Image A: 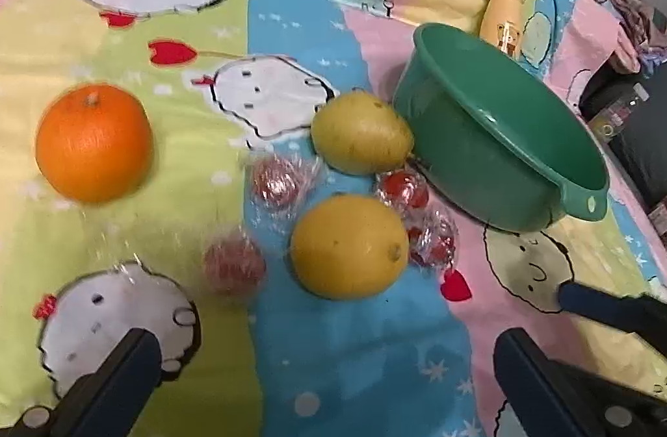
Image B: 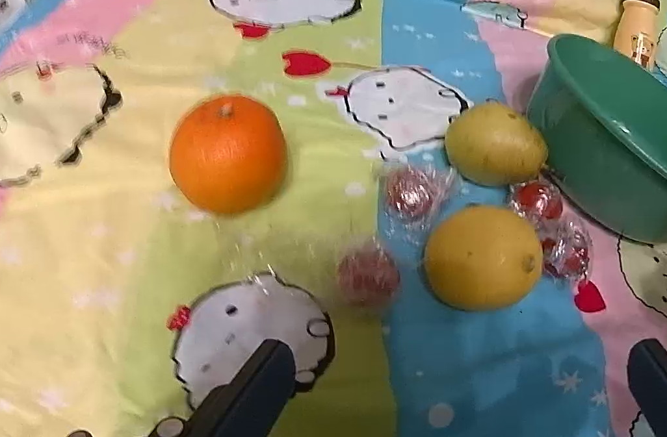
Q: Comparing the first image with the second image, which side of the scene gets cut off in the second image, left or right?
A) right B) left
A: A
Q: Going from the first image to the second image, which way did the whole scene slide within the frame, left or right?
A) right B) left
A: A
